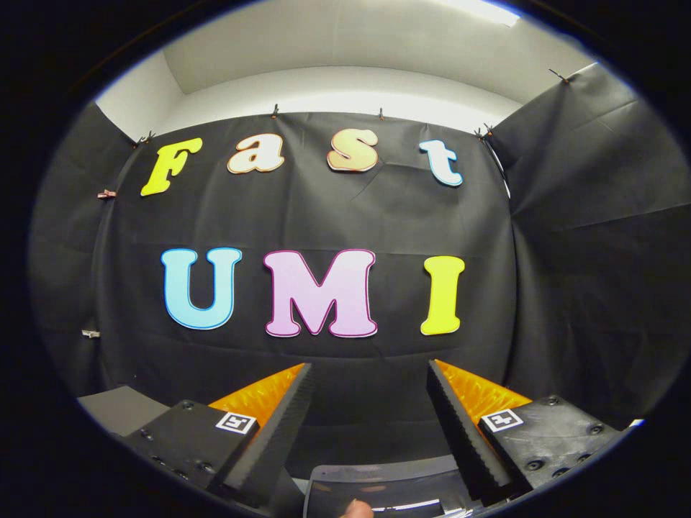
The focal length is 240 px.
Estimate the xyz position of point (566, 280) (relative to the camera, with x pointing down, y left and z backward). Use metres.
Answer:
(0.080, -0.782, -0.561)

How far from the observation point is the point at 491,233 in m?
0.805

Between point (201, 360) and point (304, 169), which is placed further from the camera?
point (304, 169)

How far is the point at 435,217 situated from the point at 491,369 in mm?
705

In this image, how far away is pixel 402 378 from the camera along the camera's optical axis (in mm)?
650

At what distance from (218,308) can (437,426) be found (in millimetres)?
894

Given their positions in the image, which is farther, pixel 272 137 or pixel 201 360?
pixel 272 137

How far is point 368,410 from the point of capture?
612mm

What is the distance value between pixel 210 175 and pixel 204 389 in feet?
2.954

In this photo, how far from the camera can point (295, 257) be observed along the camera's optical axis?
720mm

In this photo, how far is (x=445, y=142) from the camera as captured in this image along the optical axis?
0.907m

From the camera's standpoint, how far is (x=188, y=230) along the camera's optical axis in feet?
2.338

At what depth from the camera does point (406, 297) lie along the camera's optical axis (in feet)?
2.359

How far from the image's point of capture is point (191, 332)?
2.047ft

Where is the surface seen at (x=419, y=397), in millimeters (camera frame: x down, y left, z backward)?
(534, -234, -634)

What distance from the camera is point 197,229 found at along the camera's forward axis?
718mm

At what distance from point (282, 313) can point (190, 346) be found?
37.0 cm

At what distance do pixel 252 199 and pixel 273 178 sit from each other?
0.386 feet

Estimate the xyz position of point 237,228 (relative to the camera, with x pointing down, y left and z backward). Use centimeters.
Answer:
(-11.9, 36.7, -73.3)

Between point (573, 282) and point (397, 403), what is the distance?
2.587 ft
